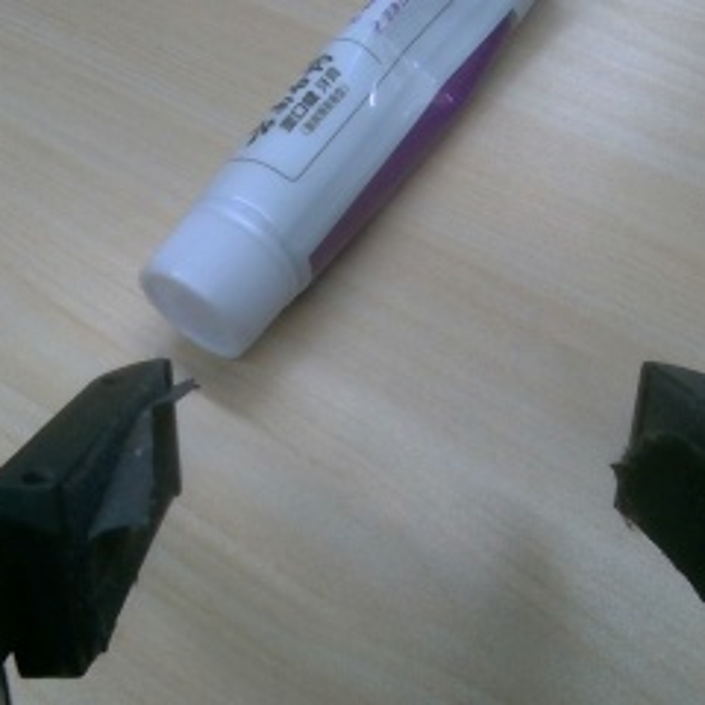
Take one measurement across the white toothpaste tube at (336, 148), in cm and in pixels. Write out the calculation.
Real size ≈ 3.2 cm
Opposite edges: (280, 100), (389, 194)
Apparent size = √((389 - 280)² + (194 - 100)²) = 144 px
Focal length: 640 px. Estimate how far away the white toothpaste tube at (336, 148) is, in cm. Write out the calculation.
Depth = focal length · real size / apparent size = 640 · 3.2 / 144 = 14.2 cm
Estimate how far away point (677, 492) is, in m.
0.08
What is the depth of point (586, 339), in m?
0.15
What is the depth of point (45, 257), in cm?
15.9
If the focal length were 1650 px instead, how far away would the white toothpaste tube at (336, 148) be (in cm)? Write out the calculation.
Depth = focal length · real size / apparent size = 1650 · 3.2 / 144 = 36.7 cm
